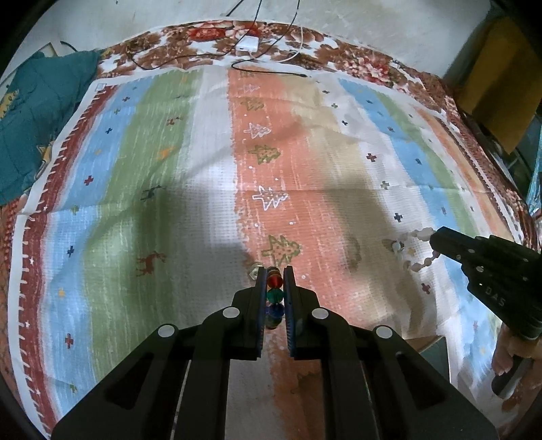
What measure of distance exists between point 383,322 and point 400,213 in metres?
0.169

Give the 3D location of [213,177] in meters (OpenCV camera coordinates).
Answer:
(-0.073, -0.056, 0.240)

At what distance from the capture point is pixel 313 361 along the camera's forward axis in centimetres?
17.0

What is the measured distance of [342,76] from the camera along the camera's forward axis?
0.507 m

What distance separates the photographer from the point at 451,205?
330mm

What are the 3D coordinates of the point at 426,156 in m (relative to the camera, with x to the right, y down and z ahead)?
(0.366, -0.160, 0.384)

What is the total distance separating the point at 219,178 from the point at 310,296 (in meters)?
0.194

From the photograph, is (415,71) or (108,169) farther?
(415,71)

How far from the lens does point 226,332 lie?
6.6 centimetres

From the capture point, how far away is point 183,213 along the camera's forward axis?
21.6cm

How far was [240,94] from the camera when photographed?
0.344 meters

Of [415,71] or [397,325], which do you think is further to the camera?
[415,71]

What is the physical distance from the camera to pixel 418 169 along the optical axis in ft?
1.125

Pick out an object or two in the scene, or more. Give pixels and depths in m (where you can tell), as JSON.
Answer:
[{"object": "striped patterned cloth", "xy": [210, 176], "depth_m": 0.238}, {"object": "coloured bead bracelet", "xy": [274, 294]}]

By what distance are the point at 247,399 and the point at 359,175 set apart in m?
0.326

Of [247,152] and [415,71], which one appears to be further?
[415,71]

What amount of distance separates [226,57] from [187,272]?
0.589 m

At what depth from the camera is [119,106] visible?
0.294 meters
